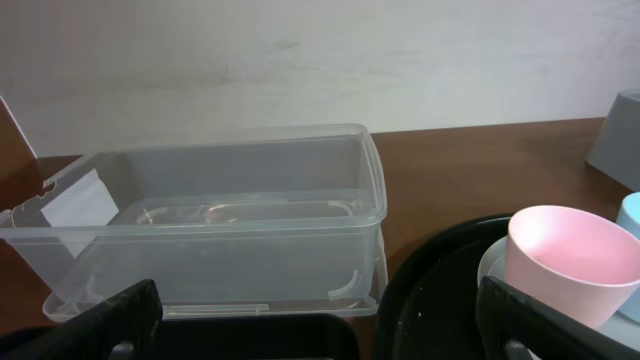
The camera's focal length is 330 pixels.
Question: Give the straight-line distance between the pink cup and the tool tip.
a. 24 centimeters
b. 47 centimeters
Answer: a.

